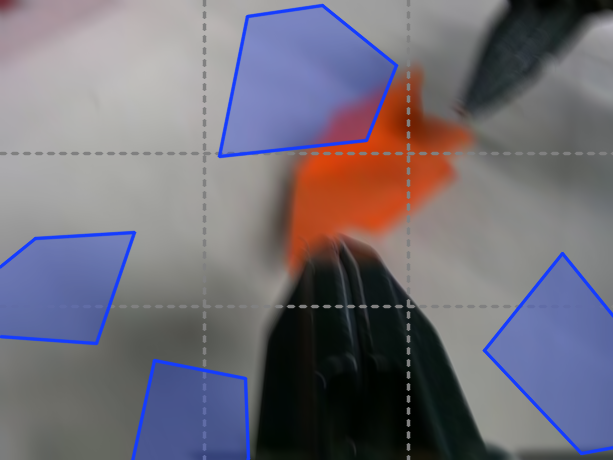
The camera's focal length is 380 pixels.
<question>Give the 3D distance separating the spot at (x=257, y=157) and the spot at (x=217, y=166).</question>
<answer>21 millimeters</answer>
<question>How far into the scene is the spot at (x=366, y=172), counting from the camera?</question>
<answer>195 millimeters</answer>
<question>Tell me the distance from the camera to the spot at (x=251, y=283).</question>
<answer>161 millimeters</answer>
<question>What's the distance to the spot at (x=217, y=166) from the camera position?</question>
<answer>192 millimeters</answer>
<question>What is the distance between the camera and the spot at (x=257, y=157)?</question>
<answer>198 millimeters</answer>
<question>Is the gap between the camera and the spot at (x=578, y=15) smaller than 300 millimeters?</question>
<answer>Yes</answer>
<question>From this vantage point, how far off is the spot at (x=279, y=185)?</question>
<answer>191 millimeters</answer>
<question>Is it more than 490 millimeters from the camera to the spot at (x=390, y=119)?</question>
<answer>No</answer>
